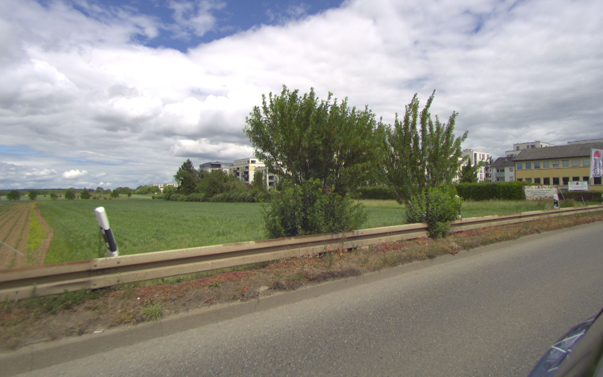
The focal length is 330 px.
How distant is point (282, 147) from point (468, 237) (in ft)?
16.8

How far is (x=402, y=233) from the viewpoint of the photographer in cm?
684

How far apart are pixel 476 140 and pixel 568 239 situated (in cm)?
360

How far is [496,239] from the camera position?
8.26m

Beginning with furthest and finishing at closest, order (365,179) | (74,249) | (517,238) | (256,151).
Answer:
(74,249) > (517,238) > (365,179) > (256,151)

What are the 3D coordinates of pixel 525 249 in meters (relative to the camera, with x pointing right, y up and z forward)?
(5.31, -1.38, 8.08)

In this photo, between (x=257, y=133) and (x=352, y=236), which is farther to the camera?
(x=352, y=236)

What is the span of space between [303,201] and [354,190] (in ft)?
4.36

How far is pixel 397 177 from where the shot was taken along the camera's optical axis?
837 centimetres

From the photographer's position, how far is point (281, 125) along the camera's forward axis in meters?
6.04

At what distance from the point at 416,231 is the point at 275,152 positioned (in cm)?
348

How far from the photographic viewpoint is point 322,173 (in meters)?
6.01

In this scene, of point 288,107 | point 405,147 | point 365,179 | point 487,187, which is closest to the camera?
point 288,107

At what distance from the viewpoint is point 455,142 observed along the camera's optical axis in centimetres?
886

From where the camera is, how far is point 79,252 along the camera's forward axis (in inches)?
569

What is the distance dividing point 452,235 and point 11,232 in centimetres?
3187

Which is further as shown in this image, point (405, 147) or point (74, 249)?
point (74, 249)

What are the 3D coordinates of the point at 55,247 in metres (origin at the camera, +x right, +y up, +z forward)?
(-12.72, -2.92, 17.06)

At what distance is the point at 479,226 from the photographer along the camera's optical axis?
902cm

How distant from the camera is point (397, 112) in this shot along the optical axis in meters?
9.14

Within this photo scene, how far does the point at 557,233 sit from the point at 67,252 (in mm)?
18573

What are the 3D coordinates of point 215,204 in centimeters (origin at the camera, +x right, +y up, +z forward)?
(-1393, -248, 5373)
